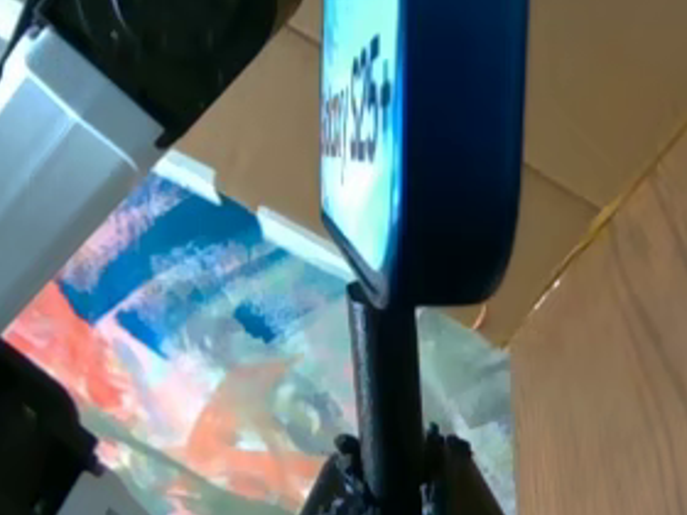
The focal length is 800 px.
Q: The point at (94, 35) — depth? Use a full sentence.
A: The estimated depth of the point at (94, 35) from the camera is 9 in.
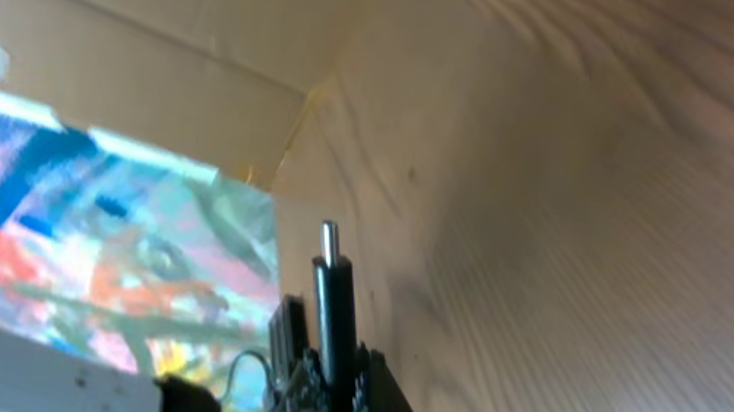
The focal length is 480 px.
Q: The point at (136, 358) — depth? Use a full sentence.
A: The estimated depth of the point at (136, 358) from the camera is 45 in.
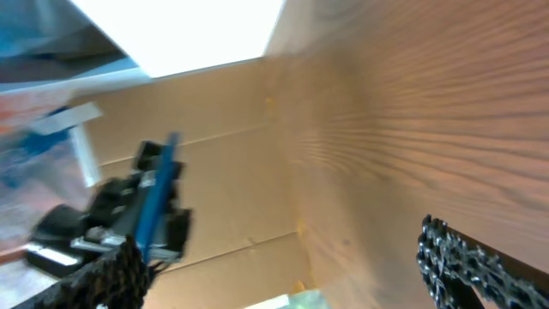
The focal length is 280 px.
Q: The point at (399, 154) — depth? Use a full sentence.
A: The estimated depth of the point at (399, 154) from the camera is 12 in.
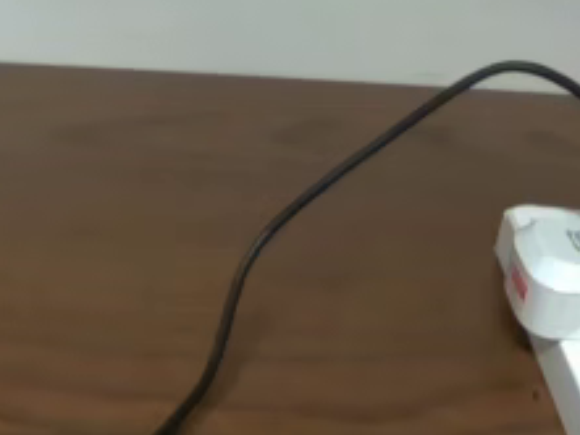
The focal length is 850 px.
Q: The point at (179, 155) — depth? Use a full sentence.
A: The estimated depth of the point at (179, 155) from the camera is 20 in.
